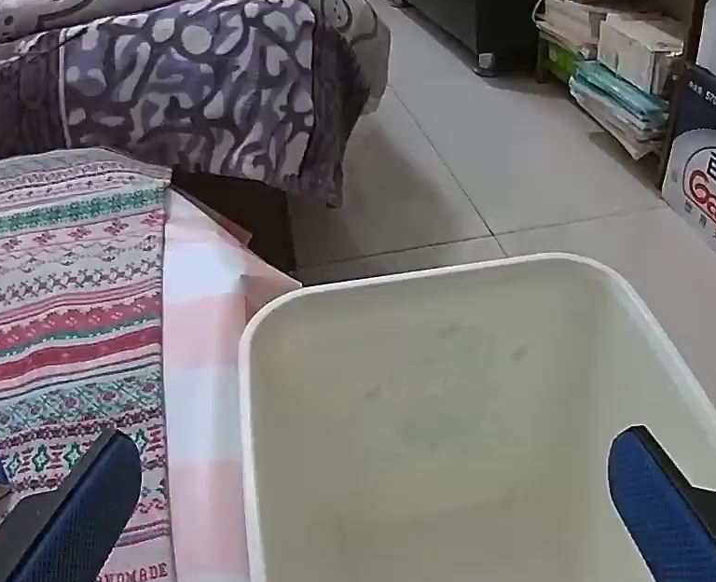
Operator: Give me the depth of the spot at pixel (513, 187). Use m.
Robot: 0.892
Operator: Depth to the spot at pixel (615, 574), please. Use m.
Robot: 0.329
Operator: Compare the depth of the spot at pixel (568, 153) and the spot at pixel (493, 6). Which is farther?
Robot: spot at pixel (493, 6)
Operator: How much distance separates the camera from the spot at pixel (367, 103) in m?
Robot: 0.699
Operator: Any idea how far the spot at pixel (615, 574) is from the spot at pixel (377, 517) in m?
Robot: 0.190
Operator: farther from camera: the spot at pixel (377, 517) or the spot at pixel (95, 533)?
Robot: spot at pixel (377, 517)
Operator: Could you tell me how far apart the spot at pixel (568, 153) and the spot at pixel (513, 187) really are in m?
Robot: 0.168
